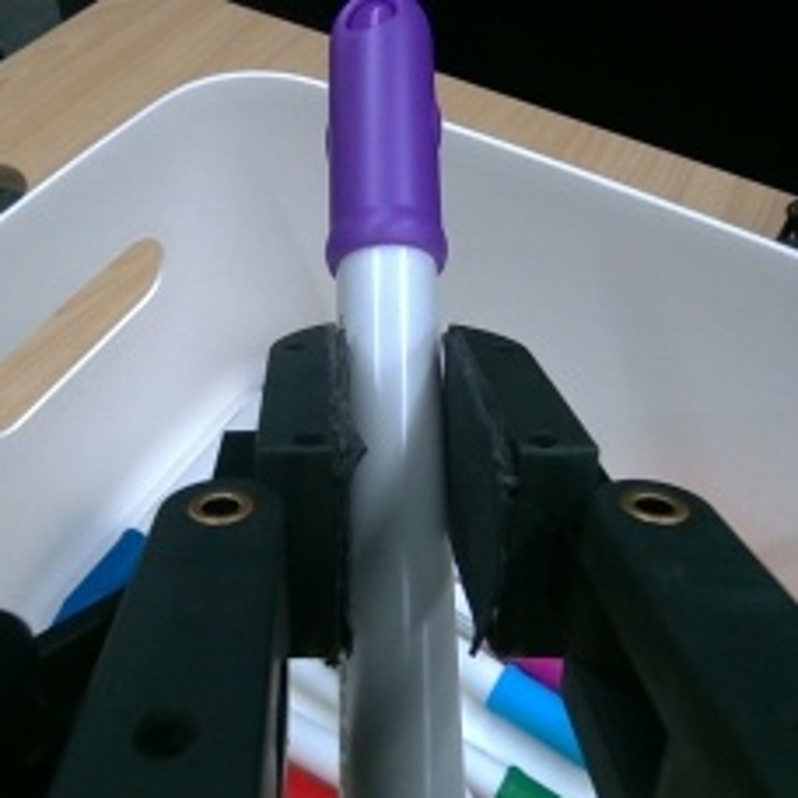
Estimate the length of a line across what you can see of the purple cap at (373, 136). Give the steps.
Actual size ≈ 1.8 cm
Endpoints: (330, 136), (439, 136)
Size in the image = 439 - 330 = 109 px
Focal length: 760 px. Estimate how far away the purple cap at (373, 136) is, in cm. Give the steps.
Distance = focal length · actual size / size in the image = 760 · 1.8 / 109 = 12.6 cm
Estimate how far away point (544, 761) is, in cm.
23.4
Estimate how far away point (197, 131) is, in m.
0.233
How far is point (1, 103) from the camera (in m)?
0.468
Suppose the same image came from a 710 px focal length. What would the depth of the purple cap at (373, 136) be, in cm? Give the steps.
Distance = focal length · actual size / size in the image = 710 · 1.8 / 109 = 11.7 cm
